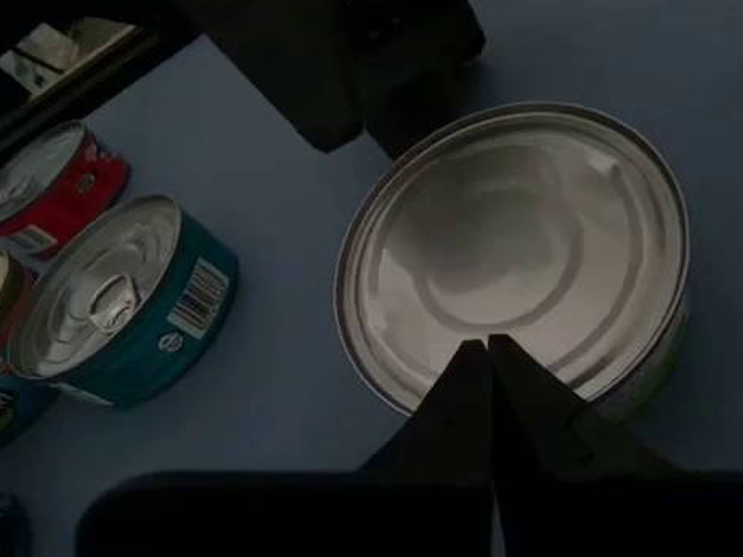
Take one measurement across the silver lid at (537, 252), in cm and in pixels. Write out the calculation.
Actual span ≈ 8.0 cm
Edge pixels: (338, 267), (687, 242)
Span in pixels = √((687 - 338)² + (267 - 242)²) = 350 px
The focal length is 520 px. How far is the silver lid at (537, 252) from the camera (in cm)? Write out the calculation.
Depth = focal length × actual span / span in pixels = 520 × 8.0 / 350 = 11.9 cm
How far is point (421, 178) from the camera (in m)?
0.14
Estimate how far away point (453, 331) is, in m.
0.12
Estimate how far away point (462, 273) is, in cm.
12.5
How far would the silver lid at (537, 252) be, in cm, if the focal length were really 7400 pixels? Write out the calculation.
Depth = focal length × actual span / span in pixels = 7400 × 8.0 / 350 = 169.1 cm
